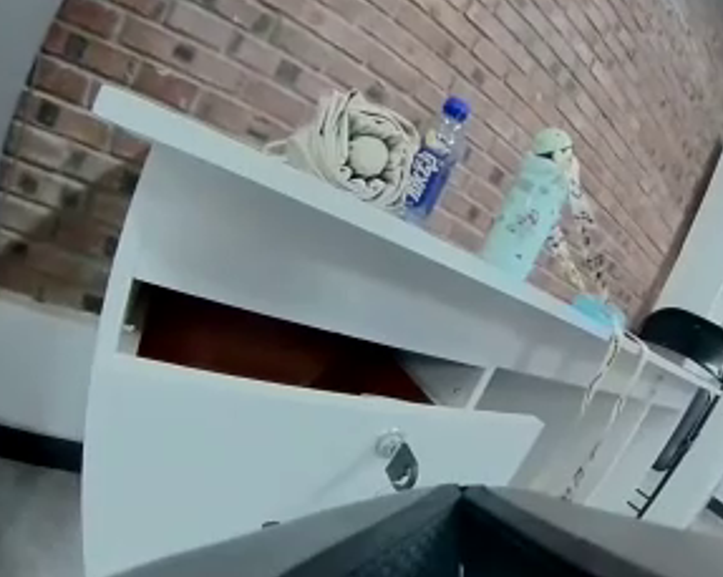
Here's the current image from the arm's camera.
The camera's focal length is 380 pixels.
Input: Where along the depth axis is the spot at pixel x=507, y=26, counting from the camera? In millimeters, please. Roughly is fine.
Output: 775 mm.
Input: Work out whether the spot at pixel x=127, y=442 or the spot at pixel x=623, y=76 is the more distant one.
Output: The spot at pixel x=623, y=76.
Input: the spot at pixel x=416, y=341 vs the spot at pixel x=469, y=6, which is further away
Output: The spot at pixel x=469, y=6.
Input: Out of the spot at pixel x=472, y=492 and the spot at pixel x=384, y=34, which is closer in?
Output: The spot at pixel x=472, y=492.
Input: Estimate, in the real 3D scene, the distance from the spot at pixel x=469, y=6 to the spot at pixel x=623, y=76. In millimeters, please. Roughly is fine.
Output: 633 mm.
